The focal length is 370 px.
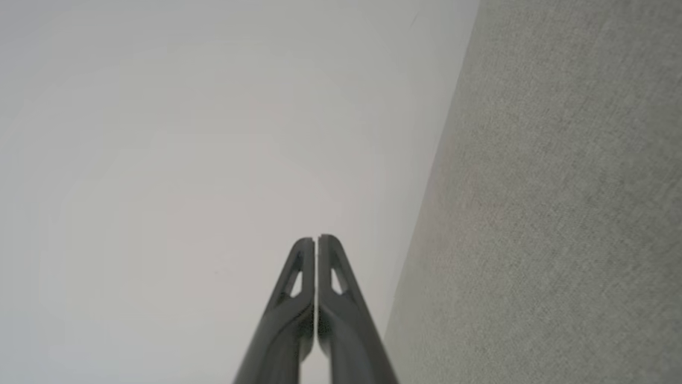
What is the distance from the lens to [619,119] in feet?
0.563

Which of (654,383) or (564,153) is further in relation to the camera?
(564,153)

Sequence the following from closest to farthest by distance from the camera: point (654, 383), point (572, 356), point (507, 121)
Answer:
point (654, 383), point (572, 356), point (507, 121)

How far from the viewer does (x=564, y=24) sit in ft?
0.689

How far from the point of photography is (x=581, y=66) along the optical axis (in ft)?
0.641

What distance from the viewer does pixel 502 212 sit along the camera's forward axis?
0.884 feet

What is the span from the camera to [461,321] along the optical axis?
1.089 ft

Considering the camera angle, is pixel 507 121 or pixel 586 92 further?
pixel 507 121

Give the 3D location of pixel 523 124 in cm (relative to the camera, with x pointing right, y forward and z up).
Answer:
(11.9, 24.8, 4.4)

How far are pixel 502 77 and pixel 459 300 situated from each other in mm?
190

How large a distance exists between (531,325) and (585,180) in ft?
0.316

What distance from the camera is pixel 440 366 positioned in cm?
37.9

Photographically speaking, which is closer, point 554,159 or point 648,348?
point 648,348

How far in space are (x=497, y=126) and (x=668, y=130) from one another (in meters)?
0.137

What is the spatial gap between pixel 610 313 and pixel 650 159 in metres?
0.072

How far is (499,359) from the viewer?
26.6 cm

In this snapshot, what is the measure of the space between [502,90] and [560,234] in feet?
0.395

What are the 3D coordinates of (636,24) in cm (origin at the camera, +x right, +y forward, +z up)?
(12.8, 16.2, 7.2)

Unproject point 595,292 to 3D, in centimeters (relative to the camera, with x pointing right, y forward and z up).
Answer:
(12.2, 18.4, -4.8)

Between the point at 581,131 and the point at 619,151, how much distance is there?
0.026 m

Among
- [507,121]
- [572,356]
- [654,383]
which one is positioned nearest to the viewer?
[654,383]

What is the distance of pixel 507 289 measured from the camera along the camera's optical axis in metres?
0.259

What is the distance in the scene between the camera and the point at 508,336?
257 millimetres
